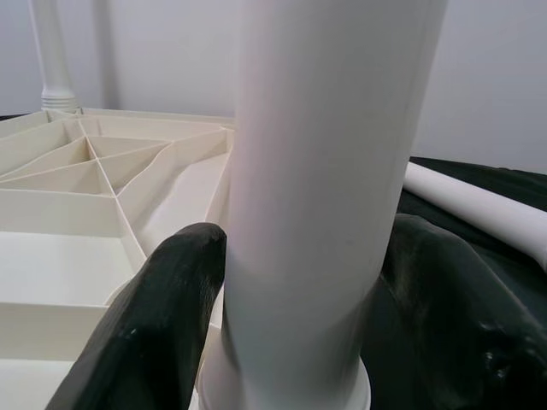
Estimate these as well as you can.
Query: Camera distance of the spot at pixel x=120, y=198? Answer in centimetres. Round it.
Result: ~24 centimetres.
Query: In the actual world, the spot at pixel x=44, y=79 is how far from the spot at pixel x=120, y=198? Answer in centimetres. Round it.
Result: ~27 centimetres.
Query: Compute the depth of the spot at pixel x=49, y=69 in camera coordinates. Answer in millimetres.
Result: ~396 millimetres.
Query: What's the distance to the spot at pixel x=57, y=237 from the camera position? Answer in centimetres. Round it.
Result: ~25 centimetres.
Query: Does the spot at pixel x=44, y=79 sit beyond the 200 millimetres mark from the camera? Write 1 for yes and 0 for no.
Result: 1
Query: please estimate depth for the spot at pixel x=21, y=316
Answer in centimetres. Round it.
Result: ~14 centimetres.
